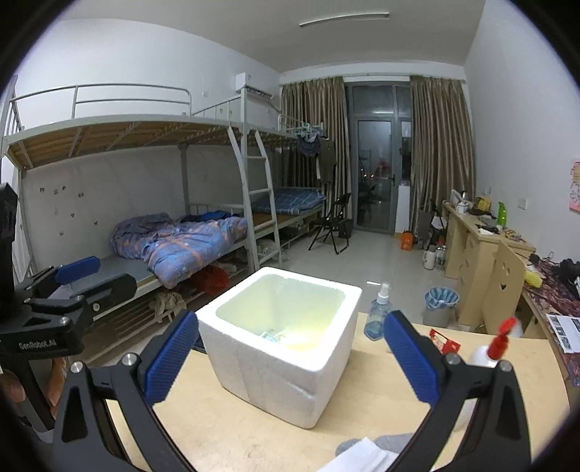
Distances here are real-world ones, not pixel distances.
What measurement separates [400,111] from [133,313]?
14.246 feet

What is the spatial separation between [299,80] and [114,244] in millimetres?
3913

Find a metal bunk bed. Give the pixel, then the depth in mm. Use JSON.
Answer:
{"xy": [183, 175], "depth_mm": 2301}

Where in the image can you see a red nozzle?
(498, 343)

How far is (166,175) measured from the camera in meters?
2.107

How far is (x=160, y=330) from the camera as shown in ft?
4.608

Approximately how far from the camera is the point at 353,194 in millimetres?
3608

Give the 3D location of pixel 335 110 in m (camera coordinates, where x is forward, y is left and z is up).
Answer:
(3.150, -0.755, 2.271)

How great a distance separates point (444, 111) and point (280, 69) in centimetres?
299.7

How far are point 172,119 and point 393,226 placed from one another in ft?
11.125

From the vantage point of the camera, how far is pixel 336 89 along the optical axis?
3002 millimetres

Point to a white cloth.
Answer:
(363, 454)

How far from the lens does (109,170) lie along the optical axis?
150.0cm

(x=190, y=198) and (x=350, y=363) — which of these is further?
(x=190, y=198)

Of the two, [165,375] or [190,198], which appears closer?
[165,375]

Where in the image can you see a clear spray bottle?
[377, 312]

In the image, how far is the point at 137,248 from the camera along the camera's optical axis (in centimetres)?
145.9

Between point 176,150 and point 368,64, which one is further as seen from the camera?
point 368,64

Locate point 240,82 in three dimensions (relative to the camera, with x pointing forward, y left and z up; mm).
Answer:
(2562, 736, 2423)

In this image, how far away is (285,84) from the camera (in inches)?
134.51

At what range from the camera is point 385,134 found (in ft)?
10.111
